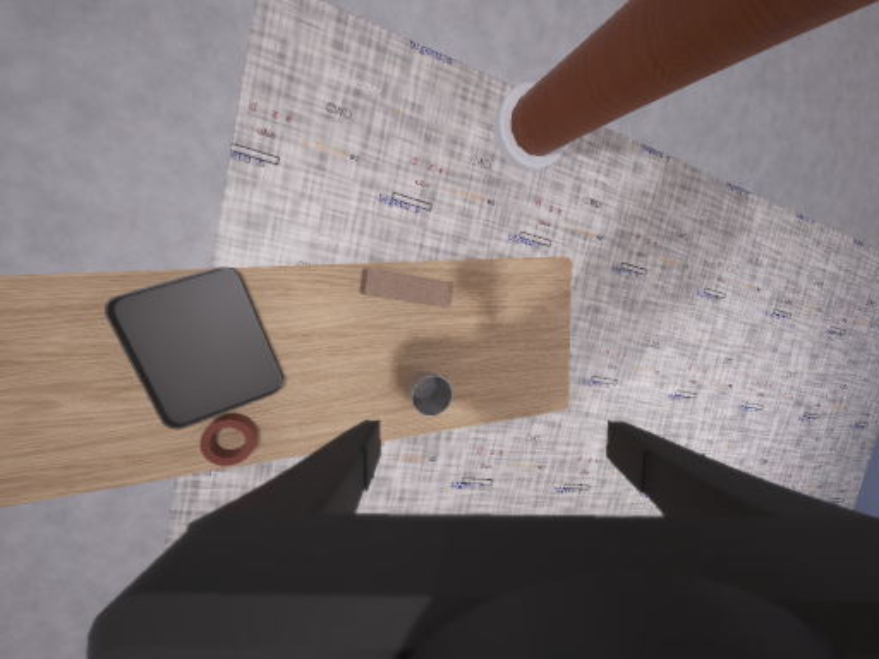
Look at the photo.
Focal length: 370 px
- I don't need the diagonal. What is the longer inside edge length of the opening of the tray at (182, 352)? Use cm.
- 13.1 centimeters
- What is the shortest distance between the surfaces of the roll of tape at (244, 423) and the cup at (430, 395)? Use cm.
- 16.1 centimeters
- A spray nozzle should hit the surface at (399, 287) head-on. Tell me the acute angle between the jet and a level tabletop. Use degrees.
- 90 deg
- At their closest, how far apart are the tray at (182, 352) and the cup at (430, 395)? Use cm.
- 13.1 centimeters
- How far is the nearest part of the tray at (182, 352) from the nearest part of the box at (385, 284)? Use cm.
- 10.3 centimeters
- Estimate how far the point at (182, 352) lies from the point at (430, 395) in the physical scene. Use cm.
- 25.6 centimeters
